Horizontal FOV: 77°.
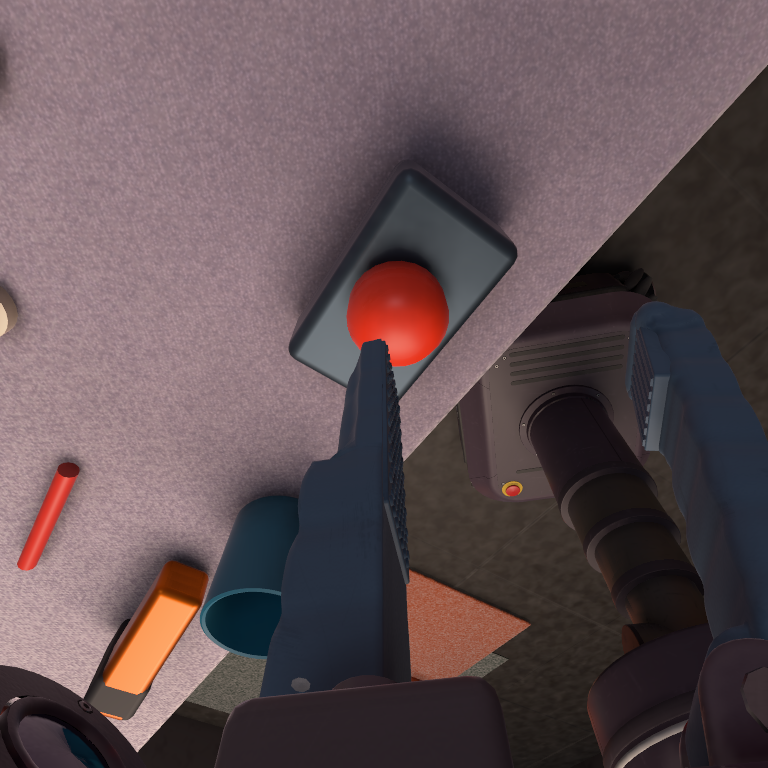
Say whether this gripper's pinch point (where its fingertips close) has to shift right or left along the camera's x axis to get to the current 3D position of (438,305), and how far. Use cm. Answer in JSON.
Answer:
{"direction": "right", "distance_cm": 2.4}

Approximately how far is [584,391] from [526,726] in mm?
1953

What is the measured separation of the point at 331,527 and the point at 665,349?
0.119 metres

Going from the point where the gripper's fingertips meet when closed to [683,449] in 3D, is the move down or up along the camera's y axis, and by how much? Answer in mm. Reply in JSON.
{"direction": "down", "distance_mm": 22}

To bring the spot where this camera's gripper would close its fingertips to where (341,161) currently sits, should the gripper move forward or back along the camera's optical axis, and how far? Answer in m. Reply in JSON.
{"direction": "forward", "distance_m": 0.074}

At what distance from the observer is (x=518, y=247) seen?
0.305 meters

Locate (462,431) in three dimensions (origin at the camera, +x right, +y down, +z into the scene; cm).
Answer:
(18.1, 11.0, 110.4)

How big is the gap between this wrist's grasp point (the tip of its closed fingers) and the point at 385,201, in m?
0.099

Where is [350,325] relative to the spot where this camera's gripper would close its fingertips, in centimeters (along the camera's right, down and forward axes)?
(-2.2, -2.7, 5.3)

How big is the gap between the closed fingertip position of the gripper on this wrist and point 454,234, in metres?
0.094

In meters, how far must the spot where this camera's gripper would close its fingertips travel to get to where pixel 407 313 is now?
0.046

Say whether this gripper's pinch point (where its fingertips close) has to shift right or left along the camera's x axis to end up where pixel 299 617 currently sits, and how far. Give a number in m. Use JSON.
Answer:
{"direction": "left", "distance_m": 0.021}

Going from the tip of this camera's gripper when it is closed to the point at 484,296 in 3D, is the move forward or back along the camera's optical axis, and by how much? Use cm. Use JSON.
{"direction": "forward", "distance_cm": 6.8}

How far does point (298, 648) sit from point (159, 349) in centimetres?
30.1

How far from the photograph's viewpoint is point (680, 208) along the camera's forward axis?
0.983 metres

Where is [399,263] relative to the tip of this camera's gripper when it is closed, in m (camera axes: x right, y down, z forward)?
(0.004, -0.060, 0.051)

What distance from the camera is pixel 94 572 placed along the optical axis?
0.471 meters

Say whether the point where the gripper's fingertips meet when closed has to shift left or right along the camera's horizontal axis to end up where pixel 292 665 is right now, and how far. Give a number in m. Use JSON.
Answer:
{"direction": "left", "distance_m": 0.021}

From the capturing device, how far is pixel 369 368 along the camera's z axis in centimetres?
17.5

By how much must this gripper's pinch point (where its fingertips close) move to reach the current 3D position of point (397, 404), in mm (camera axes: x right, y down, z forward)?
(1, 13, -10)
